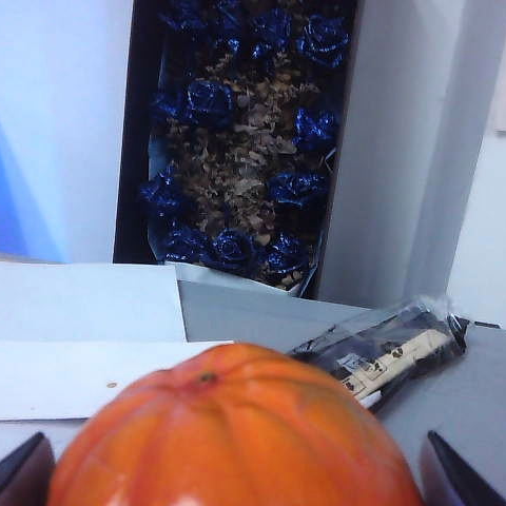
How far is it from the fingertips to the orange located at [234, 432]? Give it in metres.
0.020
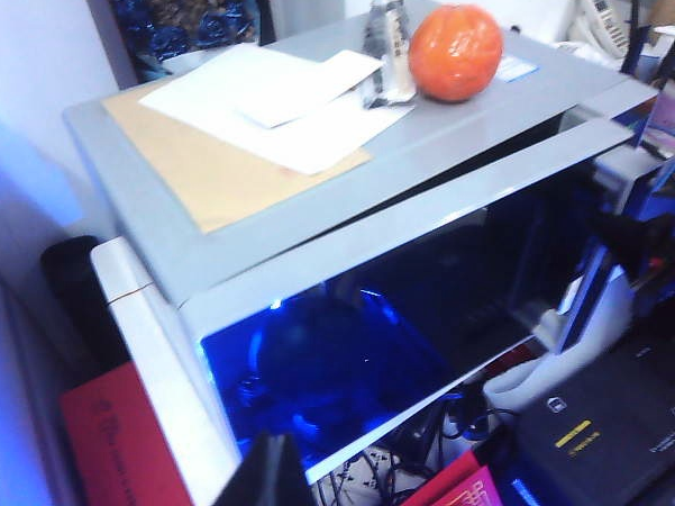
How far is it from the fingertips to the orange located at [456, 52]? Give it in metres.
0.376
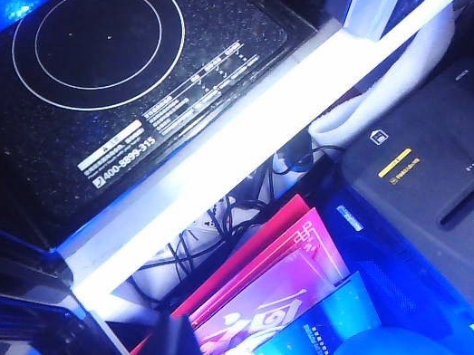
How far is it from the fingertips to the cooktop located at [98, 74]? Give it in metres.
0.309
